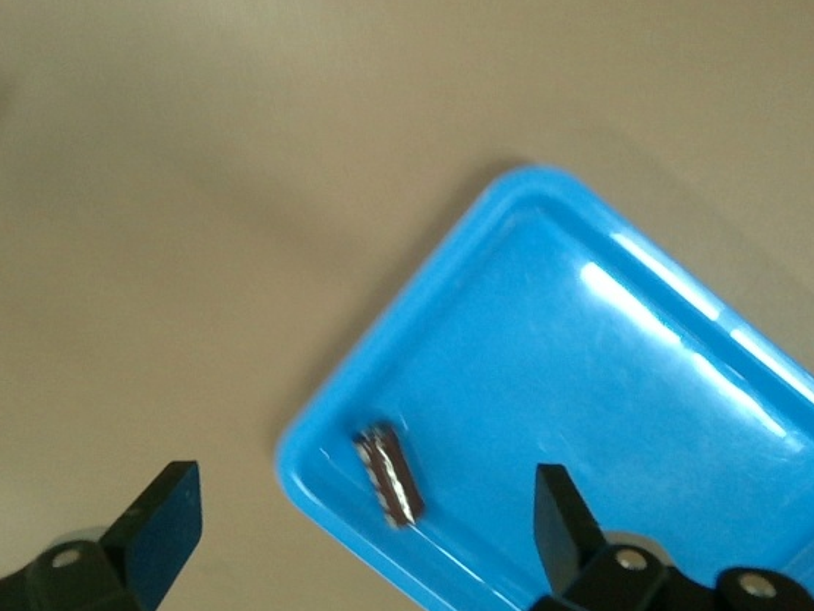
lateral move to align with the small dark capacitor ... Right 0.3 centimetres.
the small dark capacitor forward separation from the jaw tips along the tool axis ... 18.7 centimetres.
